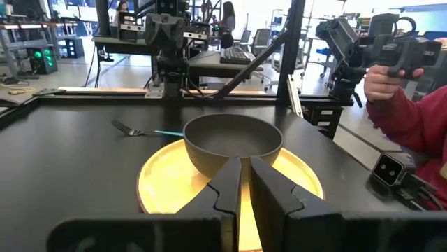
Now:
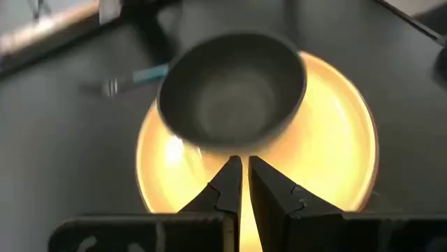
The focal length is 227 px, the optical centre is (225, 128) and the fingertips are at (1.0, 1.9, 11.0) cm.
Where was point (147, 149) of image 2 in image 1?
[148, 172]
